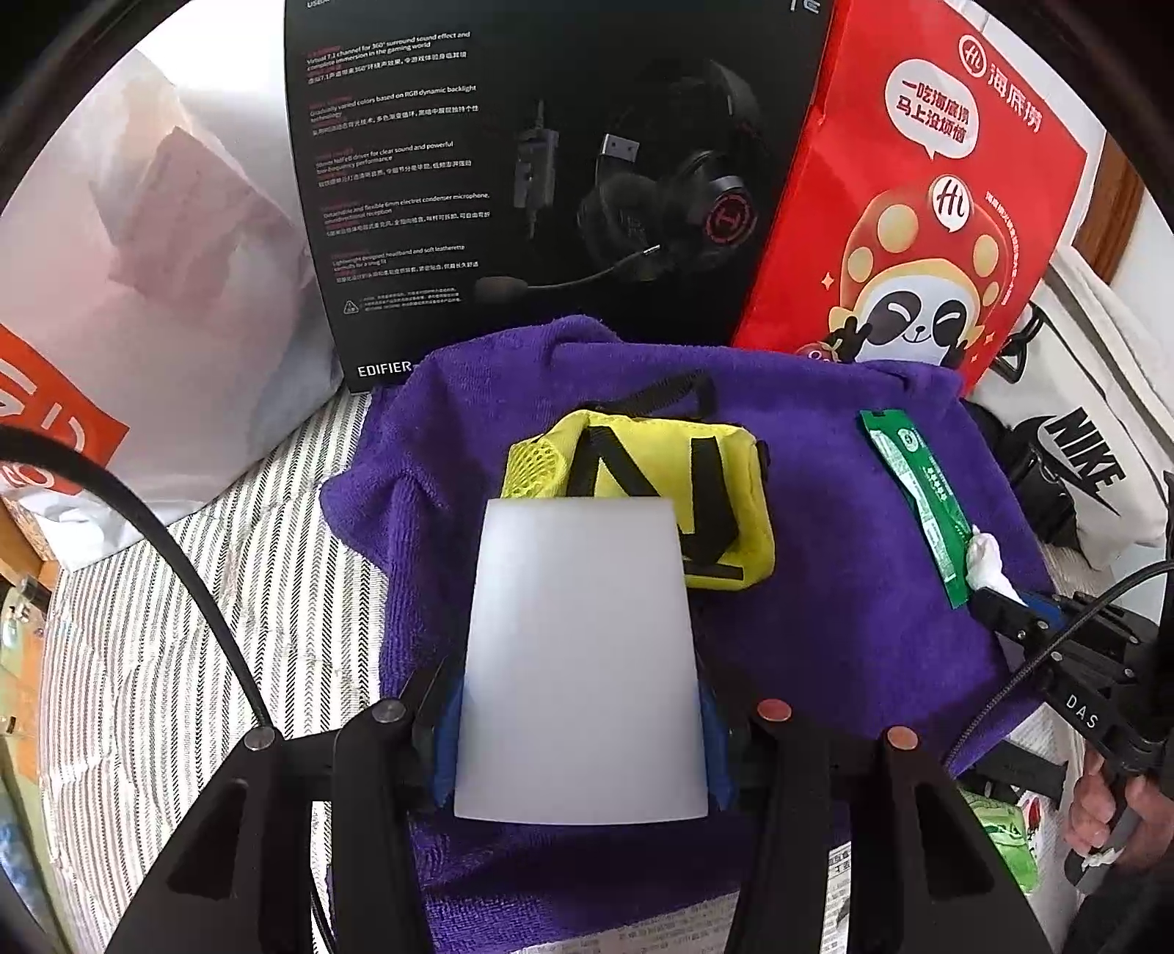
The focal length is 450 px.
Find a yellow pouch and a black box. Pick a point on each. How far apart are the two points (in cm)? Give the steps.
Yellow pouch: at (660, 477), depth ~ 17.6 cm
Black box: at (513, 183), depth ~ 14.2 cm
Offset across the image ~ 12.8 cm
Depth offset = 17.6 - 14.2 = 3.4 cm
Distance = sqrt(offset across the image**2 + depth offset**2) = sqrt(12.8**2 + 3.4**2) = 13.2 cm
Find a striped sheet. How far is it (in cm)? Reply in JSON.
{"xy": [220, 587], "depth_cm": 15.2}
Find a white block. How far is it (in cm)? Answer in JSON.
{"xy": [580, 660], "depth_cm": 8.8}
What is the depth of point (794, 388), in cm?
21.5
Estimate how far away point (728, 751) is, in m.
0.066
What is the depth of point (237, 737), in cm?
11.9
